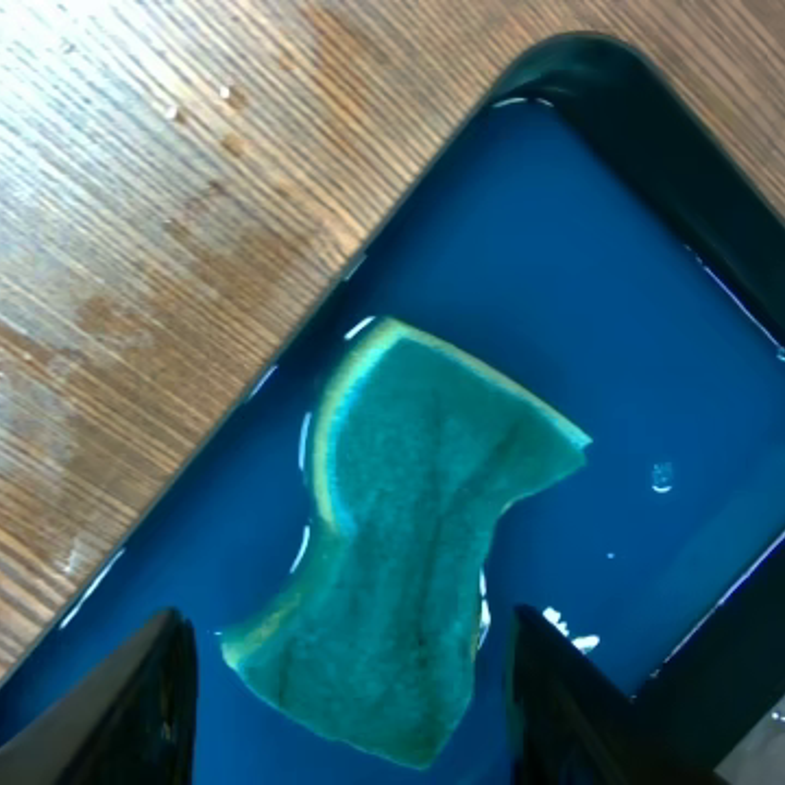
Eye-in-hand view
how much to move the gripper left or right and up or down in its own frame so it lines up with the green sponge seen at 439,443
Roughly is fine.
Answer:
Right: 1 in, then down: 1 in
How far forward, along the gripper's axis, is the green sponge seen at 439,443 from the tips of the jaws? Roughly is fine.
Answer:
~4 in
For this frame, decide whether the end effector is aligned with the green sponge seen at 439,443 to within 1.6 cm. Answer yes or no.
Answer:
No
